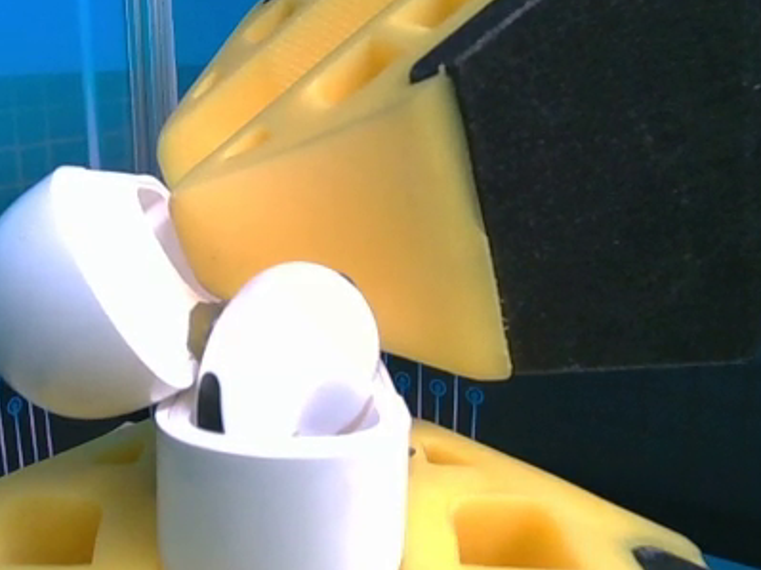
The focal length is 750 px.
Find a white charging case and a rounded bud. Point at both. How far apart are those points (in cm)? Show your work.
White charging case: at (275, 527), depth ≈ 5.2 cm
Rounded bud: at (290, 346), depth ≈ 6.1 cm
Gap across the image ≈ 1.1 cm
Depth gap = 6.1 - 5.2 = 0.9 cm
Distance = sqrt(gap across the image^2 + depth gap^2) = sqrt(1.1^2 + 0.9^2) = 1.4 cm
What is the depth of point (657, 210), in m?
0.07
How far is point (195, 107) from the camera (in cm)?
10.9
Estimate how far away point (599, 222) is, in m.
0.07
